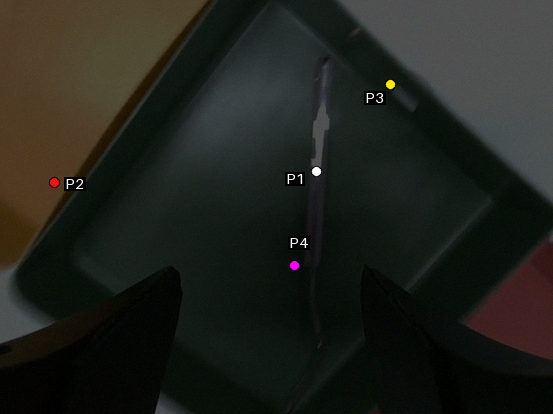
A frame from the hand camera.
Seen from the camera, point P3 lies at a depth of 21.2 centimeters.
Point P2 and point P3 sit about 19.5 centimeters from each other.
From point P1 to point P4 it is 5.9 centimeters.
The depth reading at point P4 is 25.7 centimeters.
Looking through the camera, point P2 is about 24.8 centimeters away.
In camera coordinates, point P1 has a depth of 24.3 centimeters.
